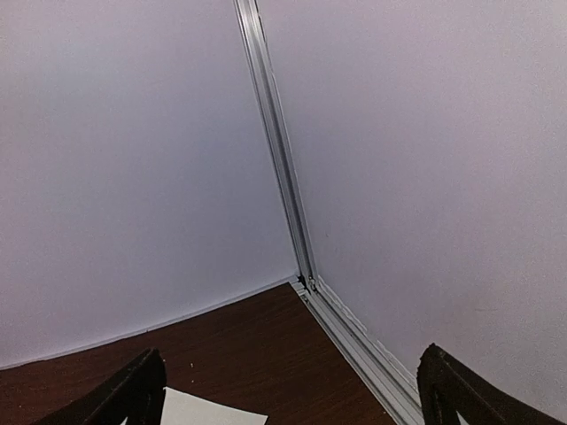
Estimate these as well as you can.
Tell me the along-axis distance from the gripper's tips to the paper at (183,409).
Around 5.4 inches
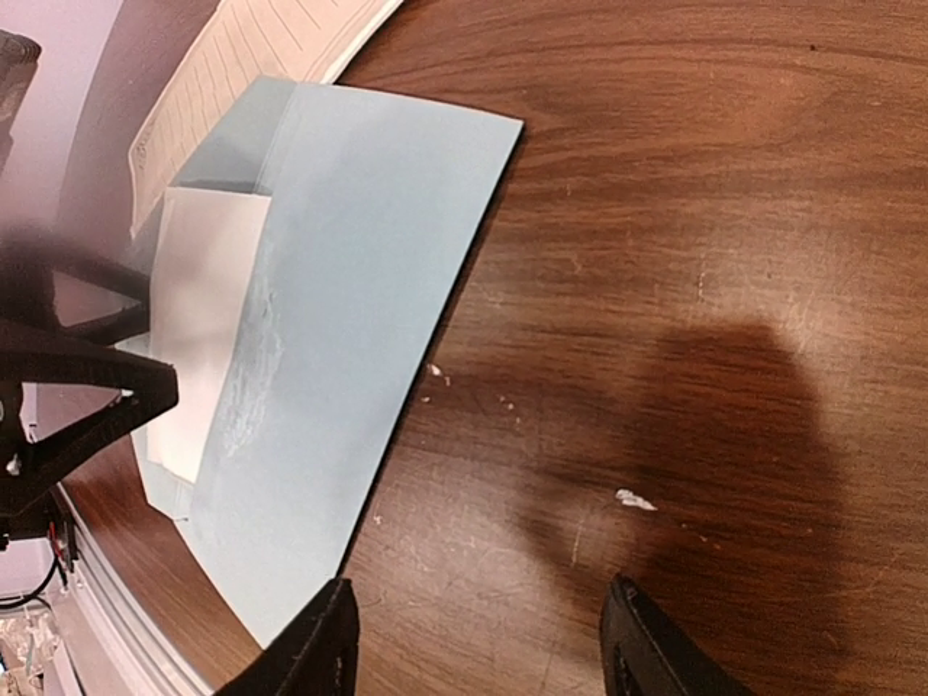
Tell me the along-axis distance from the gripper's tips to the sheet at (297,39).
Around 6.0 inches
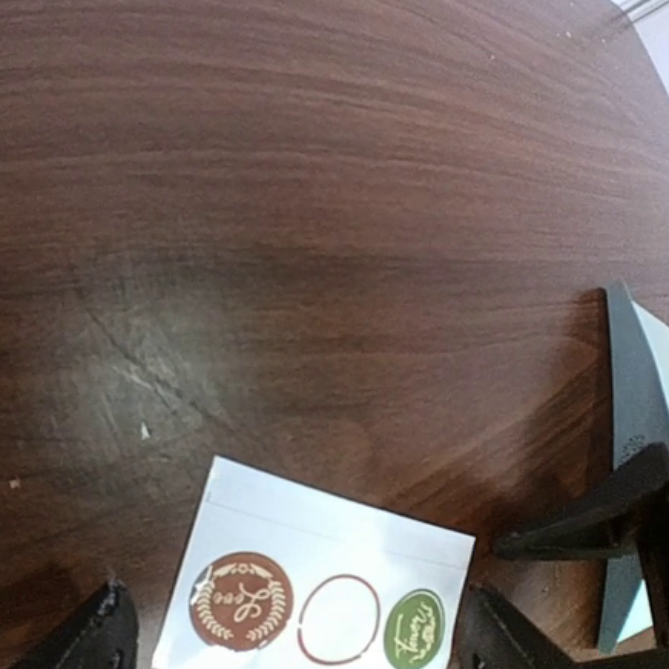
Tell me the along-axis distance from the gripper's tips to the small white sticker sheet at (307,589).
Around 1.7 inches
